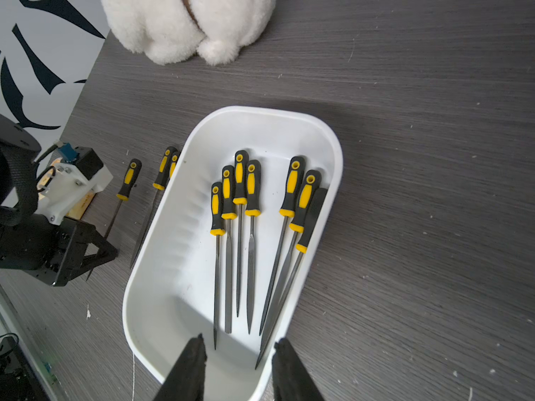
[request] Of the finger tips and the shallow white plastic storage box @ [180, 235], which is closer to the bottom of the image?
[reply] the finger tips
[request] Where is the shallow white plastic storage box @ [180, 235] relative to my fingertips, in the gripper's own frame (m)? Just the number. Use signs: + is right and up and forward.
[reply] [-0.074, -0.056, 0.173]
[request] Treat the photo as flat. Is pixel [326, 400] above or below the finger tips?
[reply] below
